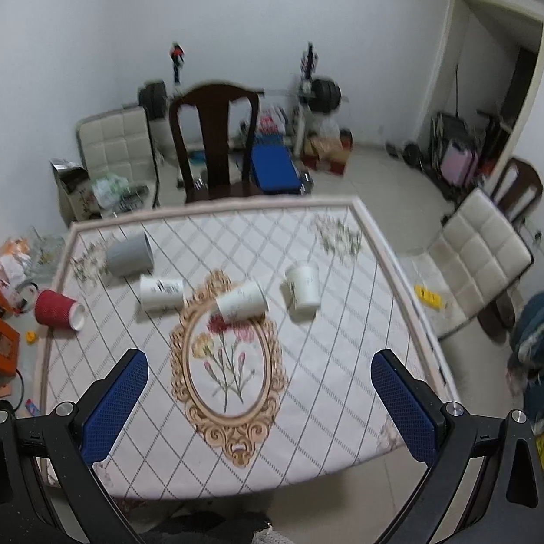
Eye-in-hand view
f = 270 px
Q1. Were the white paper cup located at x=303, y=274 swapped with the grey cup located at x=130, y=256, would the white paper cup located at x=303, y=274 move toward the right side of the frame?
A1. no

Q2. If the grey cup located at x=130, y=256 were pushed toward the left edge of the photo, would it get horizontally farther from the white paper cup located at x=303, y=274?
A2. yes

